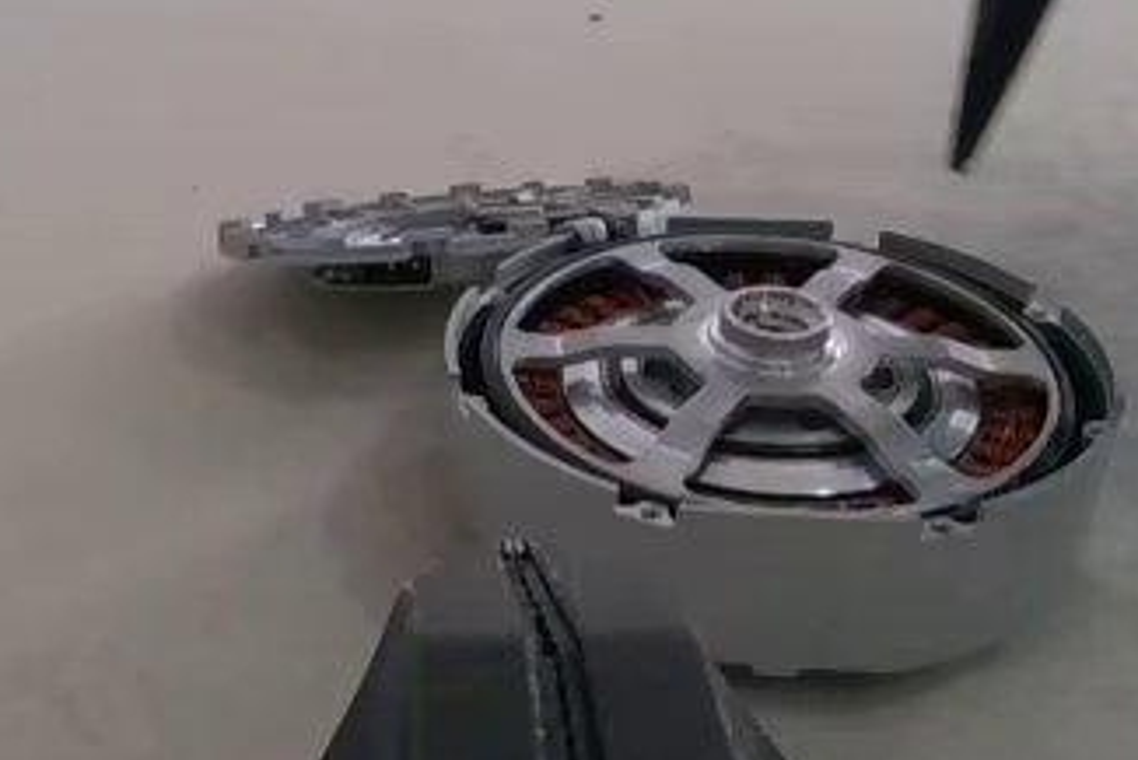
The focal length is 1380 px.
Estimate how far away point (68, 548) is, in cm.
21.7
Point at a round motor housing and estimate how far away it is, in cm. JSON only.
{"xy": [835, 439], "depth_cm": 19.1}
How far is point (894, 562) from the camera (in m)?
0.172
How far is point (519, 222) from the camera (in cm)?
26.1
